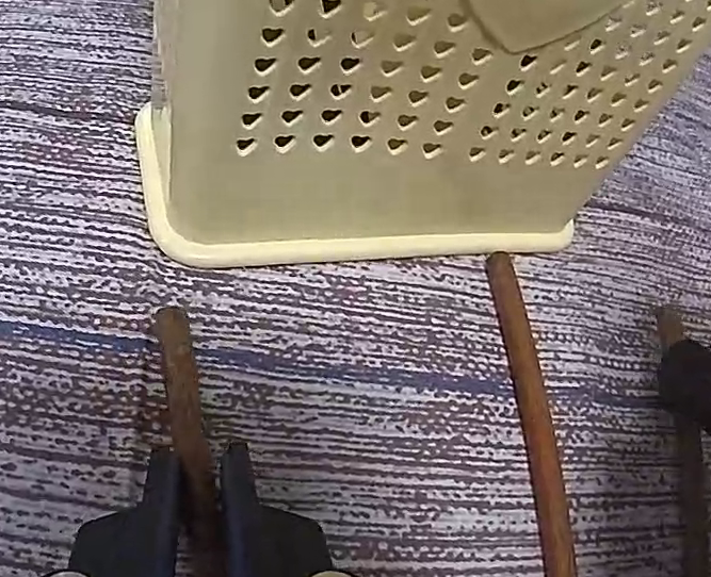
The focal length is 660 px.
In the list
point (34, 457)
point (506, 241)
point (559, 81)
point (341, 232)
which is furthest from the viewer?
point (506, 241)

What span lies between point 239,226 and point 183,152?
26 millimetres

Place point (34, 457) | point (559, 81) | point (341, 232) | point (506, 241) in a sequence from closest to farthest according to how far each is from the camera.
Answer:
point (34, 457), point (559, 81), point (341, 232), point (506, 241)

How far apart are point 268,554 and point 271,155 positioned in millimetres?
86

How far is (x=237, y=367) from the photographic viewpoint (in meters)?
0.146

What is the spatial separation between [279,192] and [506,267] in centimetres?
7.3

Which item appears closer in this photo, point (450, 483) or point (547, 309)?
point (450, 483)

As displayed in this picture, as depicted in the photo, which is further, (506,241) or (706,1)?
(506,241)

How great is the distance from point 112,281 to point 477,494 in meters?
0.100

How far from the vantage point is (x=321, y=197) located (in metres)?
0.156

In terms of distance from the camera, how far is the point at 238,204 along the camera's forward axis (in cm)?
14.9

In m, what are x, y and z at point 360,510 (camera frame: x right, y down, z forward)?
(0.003, 0.048, 0.136)

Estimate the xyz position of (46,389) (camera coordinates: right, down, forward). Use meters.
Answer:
(-0.065, 0.022, 0.128)

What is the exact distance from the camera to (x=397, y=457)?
0.146 m

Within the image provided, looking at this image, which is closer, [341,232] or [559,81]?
[559,81]

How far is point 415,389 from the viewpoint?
158mm

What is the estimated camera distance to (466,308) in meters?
0.178

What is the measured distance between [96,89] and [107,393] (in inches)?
4.09

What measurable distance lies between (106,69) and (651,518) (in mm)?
212

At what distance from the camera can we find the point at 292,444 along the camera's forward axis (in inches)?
5.50

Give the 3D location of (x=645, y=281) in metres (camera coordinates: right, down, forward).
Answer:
(0.102, -0.003, 0.211)

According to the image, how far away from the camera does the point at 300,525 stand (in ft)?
0.301

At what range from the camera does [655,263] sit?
0.218 metres
